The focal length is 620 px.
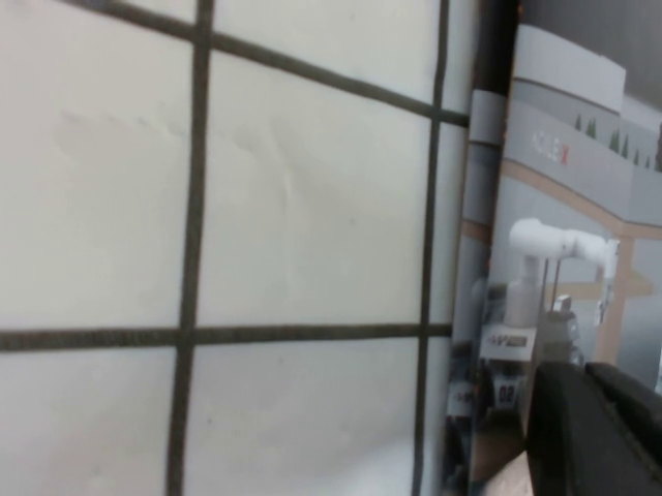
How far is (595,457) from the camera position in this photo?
8.0 centimetres

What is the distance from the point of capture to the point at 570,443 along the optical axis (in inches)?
3.34

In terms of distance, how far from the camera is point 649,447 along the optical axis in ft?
0.28

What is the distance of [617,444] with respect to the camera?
0.08m
